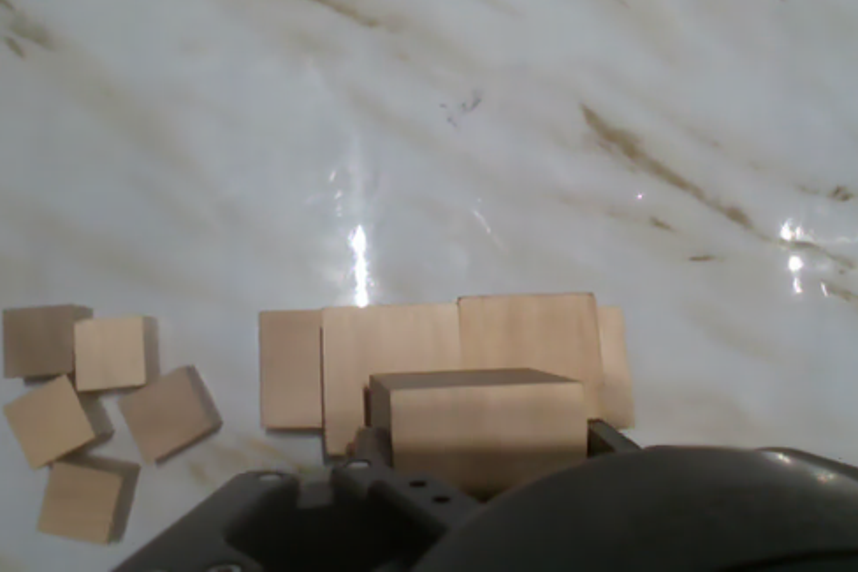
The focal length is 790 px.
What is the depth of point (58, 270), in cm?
37.1
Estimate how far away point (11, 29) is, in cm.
38.6
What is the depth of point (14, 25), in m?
0.386
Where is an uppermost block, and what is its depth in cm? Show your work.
Pixel: (37, 326)
Endpoints: (48, 307), (48, 375)
Apparent size = 375 - 307 = 68 px
Actual size ~ 2.9 cm
Depth = focal length * actual size / apparent size = 790 * 2.9 / 68 = 33.7 cm
